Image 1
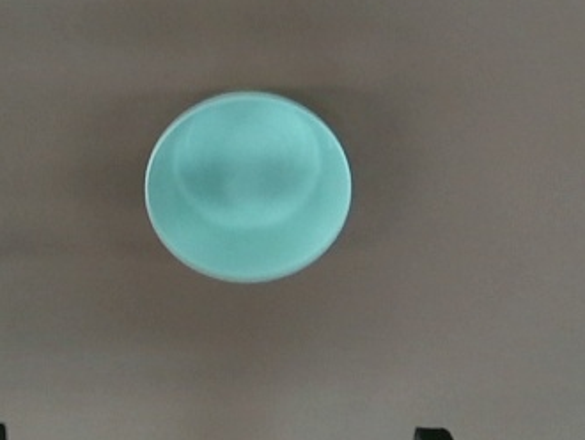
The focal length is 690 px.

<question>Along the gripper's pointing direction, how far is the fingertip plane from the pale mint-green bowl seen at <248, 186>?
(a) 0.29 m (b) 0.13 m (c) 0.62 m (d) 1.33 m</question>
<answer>(a)</answer>
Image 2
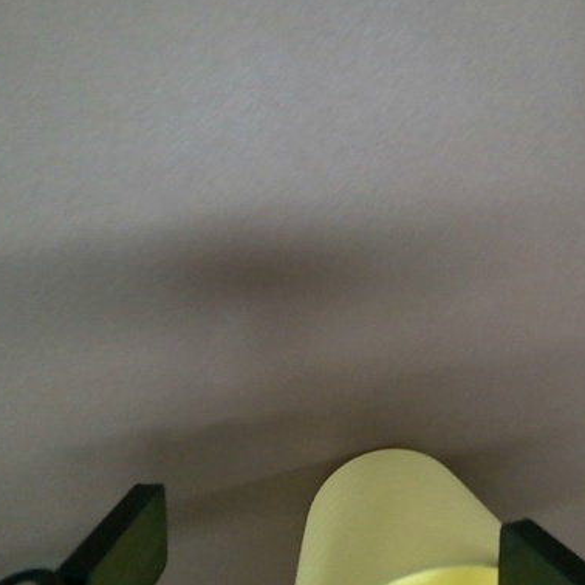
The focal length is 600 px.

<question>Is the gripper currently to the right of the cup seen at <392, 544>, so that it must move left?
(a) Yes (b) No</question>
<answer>(b)</answer>
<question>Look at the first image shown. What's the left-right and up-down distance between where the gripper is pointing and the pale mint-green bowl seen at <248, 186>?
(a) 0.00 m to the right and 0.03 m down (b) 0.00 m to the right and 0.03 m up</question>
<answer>(b)</answer>
